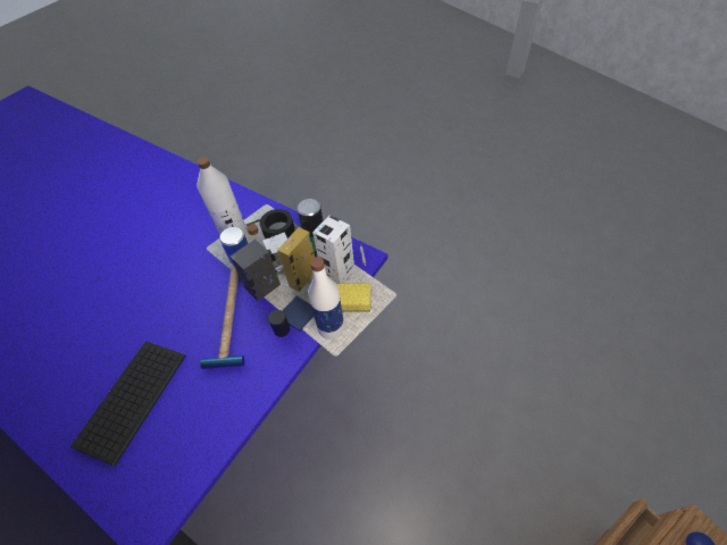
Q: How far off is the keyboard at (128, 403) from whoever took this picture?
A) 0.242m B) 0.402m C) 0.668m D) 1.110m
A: D
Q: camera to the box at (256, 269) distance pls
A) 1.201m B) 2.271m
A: A
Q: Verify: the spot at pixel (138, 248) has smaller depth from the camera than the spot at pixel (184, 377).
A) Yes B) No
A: B
